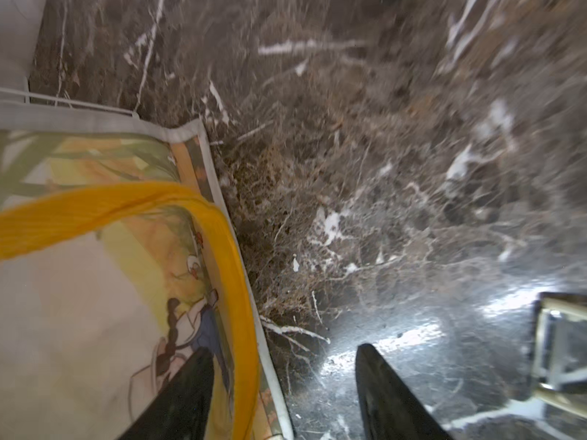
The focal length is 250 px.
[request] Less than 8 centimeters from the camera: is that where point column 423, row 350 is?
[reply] No.
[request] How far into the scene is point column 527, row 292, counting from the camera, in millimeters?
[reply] The depth is 149 millimeters.
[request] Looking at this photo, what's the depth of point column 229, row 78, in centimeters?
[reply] The depth is 21 centimeters.
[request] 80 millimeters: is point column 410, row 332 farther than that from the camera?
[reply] Yes.
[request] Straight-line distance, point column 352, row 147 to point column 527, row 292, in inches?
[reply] About 5 inches.
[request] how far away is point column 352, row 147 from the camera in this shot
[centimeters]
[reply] 18 centimeters from the camera.
